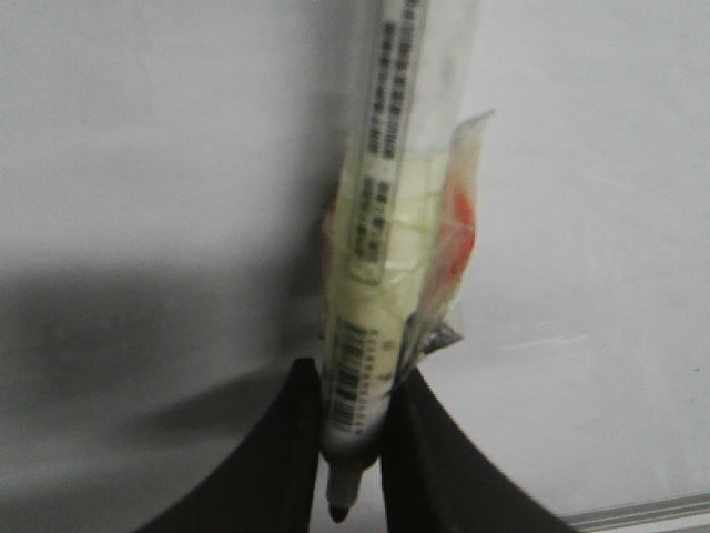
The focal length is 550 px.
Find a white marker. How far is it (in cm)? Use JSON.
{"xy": [385, 224], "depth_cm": 7.8}
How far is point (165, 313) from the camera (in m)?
0.120
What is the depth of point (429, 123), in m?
0.072
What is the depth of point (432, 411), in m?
0.092
